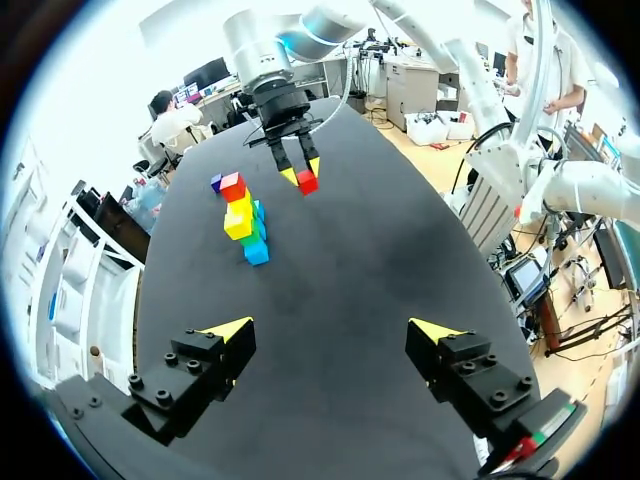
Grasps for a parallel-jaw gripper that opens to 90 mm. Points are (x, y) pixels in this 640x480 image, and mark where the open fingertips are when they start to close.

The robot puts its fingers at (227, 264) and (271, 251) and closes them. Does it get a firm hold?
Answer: No

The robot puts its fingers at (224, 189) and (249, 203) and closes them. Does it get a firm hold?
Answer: Yes

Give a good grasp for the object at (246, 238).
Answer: [[217, 209], [258, 189]]

